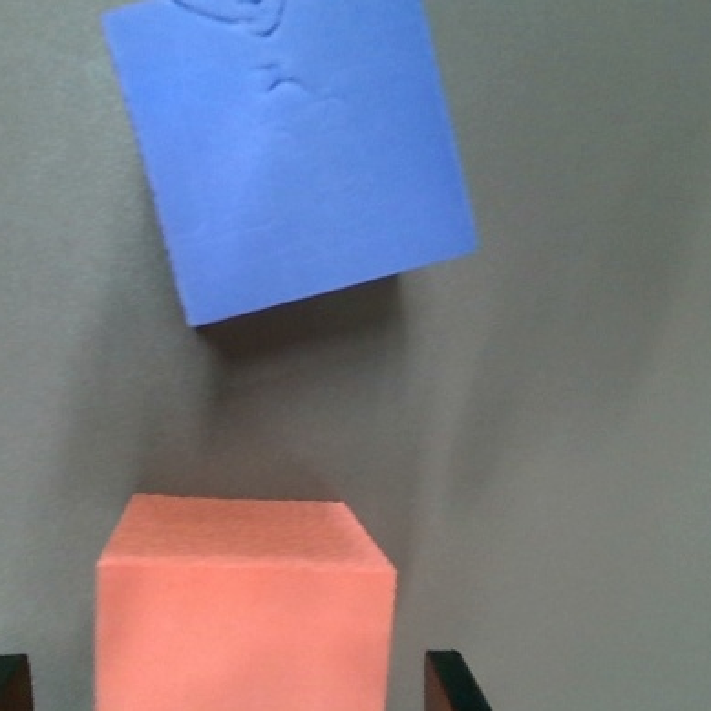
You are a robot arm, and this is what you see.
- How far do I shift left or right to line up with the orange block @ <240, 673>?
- Right by 4 mm
